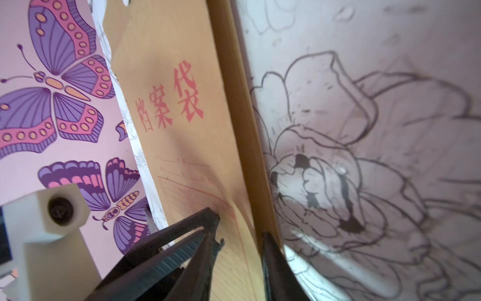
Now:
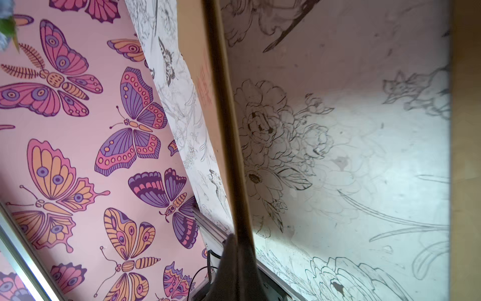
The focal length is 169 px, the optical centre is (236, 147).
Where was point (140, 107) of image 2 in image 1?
[69, 58]
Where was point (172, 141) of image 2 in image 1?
[122, 121]
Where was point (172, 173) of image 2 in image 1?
[119, 164]
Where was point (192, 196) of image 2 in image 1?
[145, 198]
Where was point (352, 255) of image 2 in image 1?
out of view
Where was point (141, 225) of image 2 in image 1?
hidden
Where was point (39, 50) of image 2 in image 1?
out of view
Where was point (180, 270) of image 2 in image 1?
hidden
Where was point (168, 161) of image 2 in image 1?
[114, 148]
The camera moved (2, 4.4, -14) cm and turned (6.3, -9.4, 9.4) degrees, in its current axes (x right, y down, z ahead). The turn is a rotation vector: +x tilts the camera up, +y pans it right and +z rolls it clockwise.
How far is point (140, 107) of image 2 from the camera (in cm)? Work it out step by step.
Match in image 1: (69, 58)
Lens distortion: small, but non-square pixels can throw off triangulation
Depth ≈ 51.5 cm
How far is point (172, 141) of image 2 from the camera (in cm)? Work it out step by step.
Match in image 1: (122, 121)
Lens distortion: small
Corrected for the turn = (122, 121) rotated by (-6.3, 9.4, -9.4) degrees = (158, 156)
Disparity in y = 156 - 141 = 15 px
Pixels from centre = 156 - 147 = 9 px
Depth = (focal length · move down - pixels from centre · move ahead) / disparity = (169 · 4.4 - 9 · (-14)) / 15 = (743.6 - (-126)) / 15 = 869.6 / 15 = 58.0 cm
